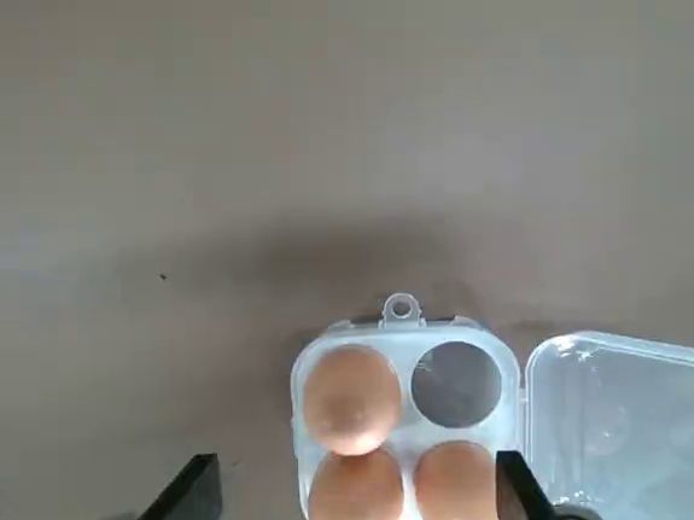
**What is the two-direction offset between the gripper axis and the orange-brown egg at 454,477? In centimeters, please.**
Move 3.7 cm right and 3.0 cm down.

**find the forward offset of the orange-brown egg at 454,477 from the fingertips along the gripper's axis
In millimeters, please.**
41 mm from the fingertips.

